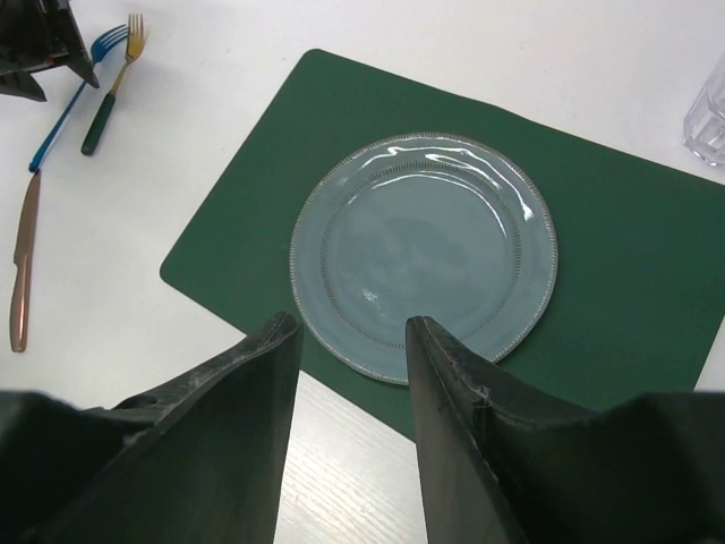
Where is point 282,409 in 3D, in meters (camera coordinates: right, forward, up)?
(-0.021, 0.121, -0.039)

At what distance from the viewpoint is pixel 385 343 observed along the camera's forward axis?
0.358 meters

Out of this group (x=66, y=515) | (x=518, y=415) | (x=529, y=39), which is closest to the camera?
(x=66, y=515)

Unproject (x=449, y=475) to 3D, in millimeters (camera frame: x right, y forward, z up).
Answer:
(17, 84, -39)

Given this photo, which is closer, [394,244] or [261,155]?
[394,244]

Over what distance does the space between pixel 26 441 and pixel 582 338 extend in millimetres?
366

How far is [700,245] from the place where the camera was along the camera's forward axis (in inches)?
13.52

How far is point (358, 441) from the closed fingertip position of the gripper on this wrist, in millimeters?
235

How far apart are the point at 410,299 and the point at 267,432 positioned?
27.5 cm

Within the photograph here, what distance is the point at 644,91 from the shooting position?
39.3cm

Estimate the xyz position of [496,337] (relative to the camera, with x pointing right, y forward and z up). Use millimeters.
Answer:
(105, 339, -52)

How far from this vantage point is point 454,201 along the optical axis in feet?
1.278

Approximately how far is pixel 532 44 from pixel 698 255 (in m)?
0.246

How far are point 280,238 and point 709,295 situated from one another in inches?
13.95

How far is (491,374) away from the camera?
9.1 cm

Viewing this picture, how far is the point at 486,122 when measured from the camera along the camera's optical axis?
0.415m

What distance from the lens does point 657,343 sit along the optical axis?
1.078 ft

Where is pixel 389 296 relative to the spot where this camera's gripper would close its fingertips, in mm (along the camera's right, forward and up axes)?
(27, 226, -5)

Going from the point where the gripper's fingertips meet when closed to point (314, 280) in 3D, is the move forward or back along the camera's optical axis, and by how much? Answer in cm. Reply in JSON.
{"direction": "forward", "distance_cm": 23.5}

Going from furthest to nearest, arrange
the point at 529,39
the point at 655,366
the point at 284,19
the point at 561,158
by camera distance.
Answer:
the point at 284,19
the point at 529,39
the point at 561,158
the point at 655,366

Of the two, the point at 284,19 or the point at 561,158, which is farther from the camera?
the point at 284,19

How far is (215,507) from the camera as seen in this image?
0.072m

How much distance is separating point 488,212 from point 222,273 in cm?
25.1

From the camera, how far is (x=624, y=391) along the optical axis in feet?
1.060

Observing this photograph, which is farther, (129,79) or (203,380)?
(129,79)

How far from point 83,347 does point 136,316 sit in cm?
6.2

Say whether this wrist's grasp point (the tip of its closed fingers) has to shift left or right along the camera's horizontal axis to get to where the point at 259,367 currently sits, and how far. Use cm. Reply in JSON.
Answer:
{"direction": "left", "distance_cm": 1.9}
